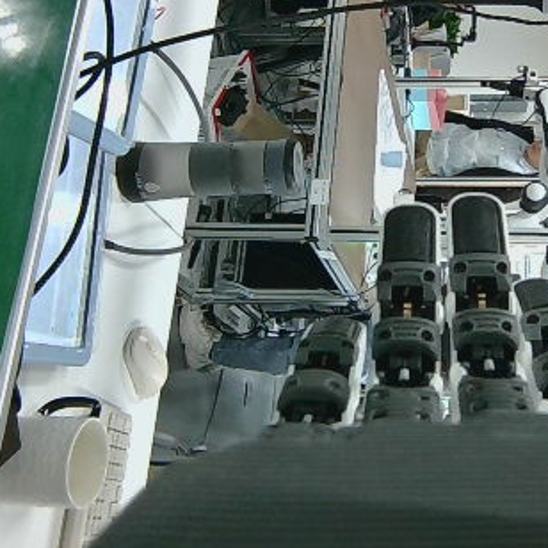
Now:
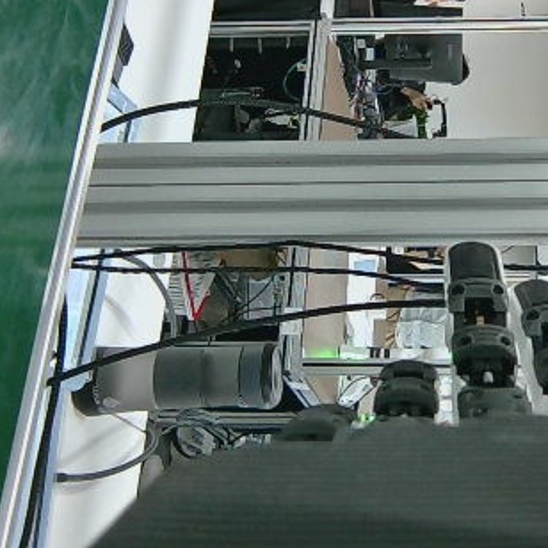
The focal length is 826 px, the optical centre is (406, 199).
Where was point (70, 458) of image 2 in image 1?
[117, 235]
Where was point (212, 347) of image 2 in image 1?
[240, 142]
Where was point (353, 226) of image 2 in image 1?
out of view
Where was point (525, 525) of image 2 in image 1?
on the gripper
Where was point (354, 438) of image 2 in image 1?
on the gripper
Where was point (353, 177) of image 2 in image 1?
out of view
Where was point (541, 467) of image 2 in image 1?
on the gripper
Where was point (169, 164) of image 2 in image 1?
out of view
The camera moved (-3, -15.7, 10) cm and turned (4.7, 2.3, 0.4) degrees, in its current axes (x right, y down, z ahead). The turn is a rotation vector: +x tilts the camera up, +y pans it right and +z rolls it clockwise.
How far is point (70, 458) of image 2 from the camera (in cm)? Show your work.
Same point in image 1: (117, 235)
Lens distortion: small
Without the rotation = (117, 235) rotated by (-4.7, -2.3, -0.4) degrees = (77, 307)
Disparity in y = 307 - 458 = -151 px
Pixels from centre = 307 - 199 = 108 px
Depth = (focal length * move down - pixels from centre * move ahead) / disparity = (826 * (-15.7) - 108 * 10) / (-151) = (-12968.2 - 1080) / (-151) = -14048.2 / (-151) = 93.0 cm
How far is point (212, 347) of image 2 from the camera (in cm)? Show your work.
Same point in image 1: (240, 142)
Lens distortion: small
Without the rotation = (240, 142) rotated by (-4.7, -2.3, -0.4) degrees = (205, 211)
Disparity in y = 211 - 347 = -136 px
Pixels from centre = 211 - 199 = 12 px
Depth = (focal length * move down - pixels from centre * move ahead) / disparity = (826 * (-15.7) - 12 * 10) / (-136) = (-12968.2 - 120) / (-136) = -13088.2 / (-136) = 96.2 cm
